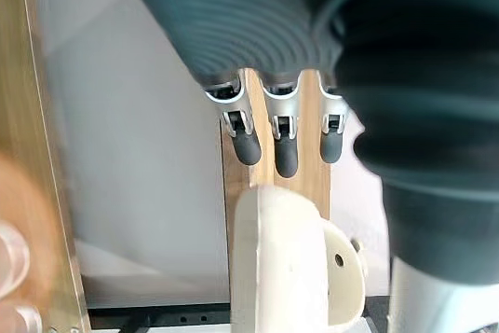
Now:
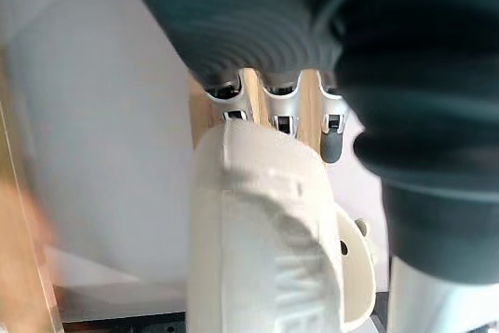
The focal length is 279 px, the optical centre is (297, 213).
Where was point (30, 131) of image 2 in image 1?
[66, 137]
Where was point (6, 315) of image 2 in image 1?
[39, 300]
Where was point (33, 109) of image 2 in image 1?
[69, 117]
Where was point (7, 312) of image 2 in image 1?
[40, 297]
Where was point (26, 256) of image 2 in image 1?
[59, 248]
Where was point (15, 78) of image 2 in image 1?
[54, 88]
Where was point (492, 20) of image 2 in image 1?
on the gripper
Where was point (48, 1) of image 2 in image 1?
[87, 20]
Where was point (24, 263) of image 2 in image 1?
[57, 254]
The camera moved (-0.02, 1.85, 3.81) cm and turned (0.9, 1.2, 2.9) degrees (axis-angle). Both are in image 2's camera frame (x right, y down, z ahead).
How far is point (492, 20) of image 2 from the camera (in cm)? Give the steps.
Match in image 1: it moves with the camera, so can't triangulate
Depth ~ 3.8 cm
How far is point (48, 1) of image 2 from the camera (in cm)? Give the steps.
Match in image 1: (87, 20)
Lens distortion: too large to triangulate
Depth ~ 32.6 cm
